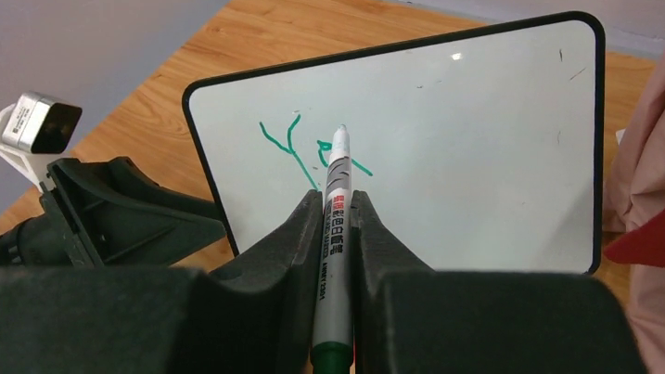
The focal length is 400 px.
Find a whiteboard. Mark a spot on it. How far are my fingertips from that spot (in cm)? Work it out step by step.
Where the fingertips would meet: at (339, 201), depth: about 14.9 cm
Whiteboard: at (466, 107), depth: about 27.8 cm
Forward = object depth - fingertip depth = 27.8 - 14.9 = 12.9 cm
Right of the fingertips: about 8.4 cm
Down from the fingertips: about -4.9 cm
Straight-line distance = sqrt(forward^2 + right^2 + down^2) = sqrt(12.9^2 + 8.4^2 + (-4.9)^2) = 16.2 cm
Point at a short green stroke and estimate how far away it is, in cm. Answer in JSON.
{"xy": [288, 151], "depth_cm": 30.6}
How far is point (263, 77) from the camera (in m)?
0.288
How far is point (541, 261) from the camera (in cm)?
31.6
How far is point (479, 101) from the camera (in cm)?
27.6
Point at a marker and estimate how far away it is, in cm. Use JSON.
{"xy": [338, 198], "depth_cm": 13.2}
